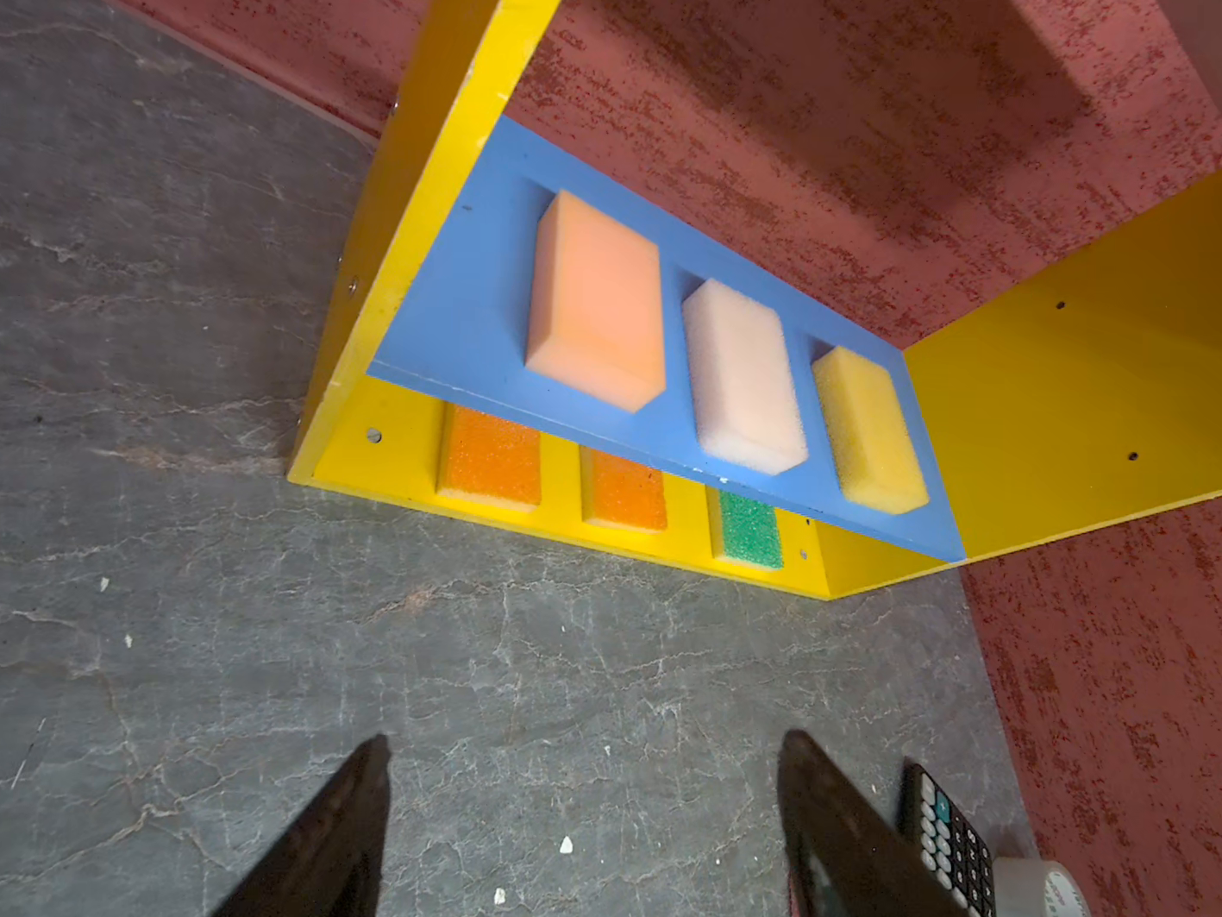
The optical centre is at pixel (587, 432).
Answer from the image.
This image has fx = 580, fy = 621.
Tell me the coordinates of the tape roll in the camera's frame of reference, where the axes are x right, y down, z forward, in inches. 16.1, 15.6, 20.5
